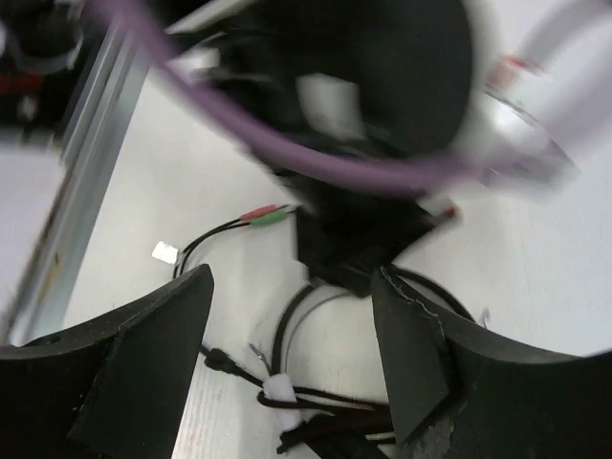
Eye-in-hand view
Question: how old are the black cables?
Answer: i can't tell how old they are from a photo.

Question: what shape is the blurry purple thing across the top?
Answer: it's a long, thin curved band.

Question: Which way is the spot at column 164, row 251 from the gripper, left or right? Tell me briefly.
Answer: Left, as far as I can tell.

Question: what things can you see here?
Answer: black cables, a blurry purple band, a dark blurry object, black gripper fingers

